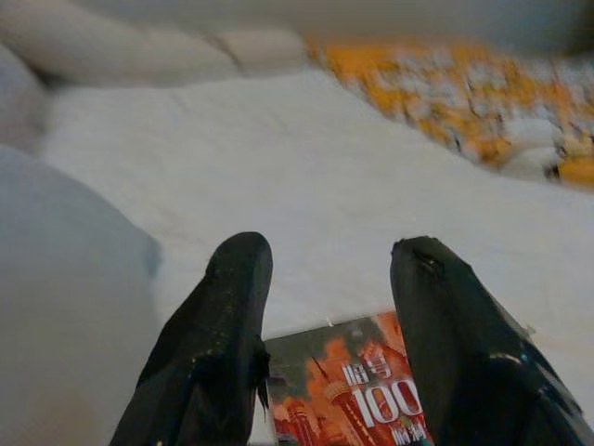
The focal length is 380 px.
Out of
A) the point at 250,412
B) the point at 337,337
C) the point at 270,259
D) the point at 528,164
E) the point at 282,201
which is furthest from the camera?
the point at 528,164

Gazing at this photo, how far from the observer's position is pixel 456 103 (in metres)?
0.731

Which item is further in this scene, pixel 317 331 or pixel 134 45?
pixel 134 45

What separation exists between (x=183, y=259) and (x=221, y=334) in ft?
0.956

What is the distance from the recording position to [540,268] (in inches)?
14.74

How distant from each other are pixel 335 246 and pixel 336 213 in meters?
0.063

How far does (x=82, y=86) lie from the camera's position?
0.749m

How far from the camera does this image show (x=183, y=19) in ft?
2.834

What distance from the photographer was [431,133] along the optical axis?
25.71 inches

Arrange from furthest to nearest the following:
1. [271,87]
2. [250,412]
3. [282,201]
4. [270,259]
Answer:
1. [271,87]
2. [282,201]
3. [270,259]
4. [250,412]

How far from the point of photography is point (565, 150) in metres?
0.539

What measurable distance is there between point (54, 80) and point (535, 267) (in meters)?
0.900

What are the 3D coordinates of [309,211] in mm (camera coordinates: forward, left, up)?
(430, -11, 15)

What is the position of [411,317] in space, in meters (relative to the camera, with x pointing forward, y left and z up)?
(0.086, -0.026, -0.021)

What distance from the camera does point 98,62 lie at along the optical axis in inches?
31.56

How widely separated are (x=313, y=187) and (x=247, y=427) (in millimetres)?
416

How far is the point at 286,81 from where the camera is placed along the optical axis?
2.640 feet

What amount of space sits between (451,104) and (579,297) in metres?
0.487

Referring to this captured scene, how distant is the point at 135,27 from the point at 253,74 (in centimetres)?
26.9

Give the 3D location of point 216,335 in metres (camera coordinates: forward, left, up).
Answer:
(0.061, 0.014, -0.018)

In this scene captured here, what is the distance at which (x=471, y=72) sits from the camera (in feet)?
2.948

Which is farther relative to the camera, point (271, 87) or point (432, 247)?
point (271, 87)
